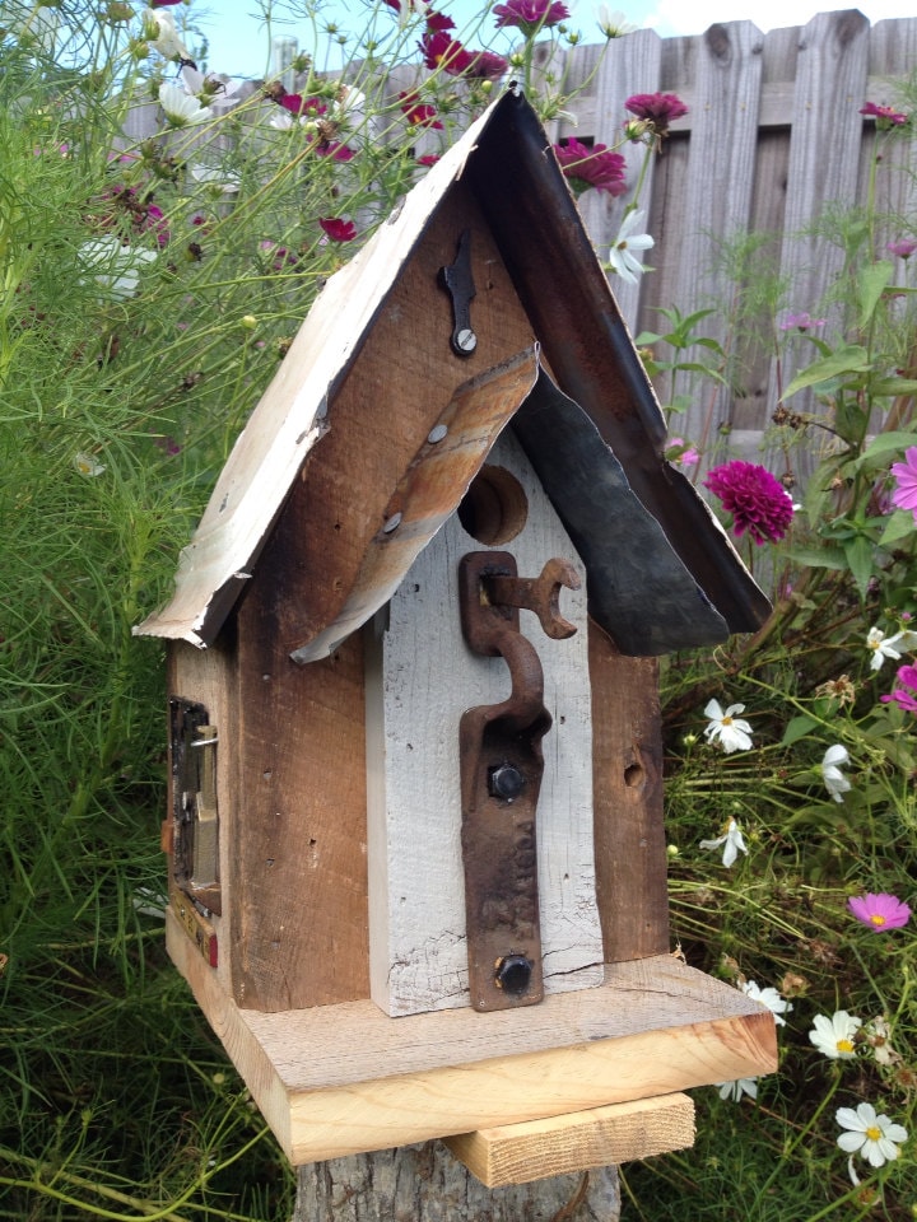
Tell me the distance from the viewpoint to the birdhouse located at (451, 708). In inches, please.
28.6 in

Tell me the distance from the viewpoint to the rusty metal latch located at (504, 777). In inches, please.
28.4 in

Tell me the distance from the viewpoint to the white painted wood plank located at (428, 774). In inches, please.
28.4 in

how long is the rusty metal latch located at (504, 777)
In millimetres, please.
180 mm

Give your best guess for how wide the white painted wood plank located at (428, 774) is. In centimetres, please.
8.8 cm

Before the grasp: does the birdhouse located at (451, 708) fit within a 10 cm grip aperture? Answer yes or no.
no

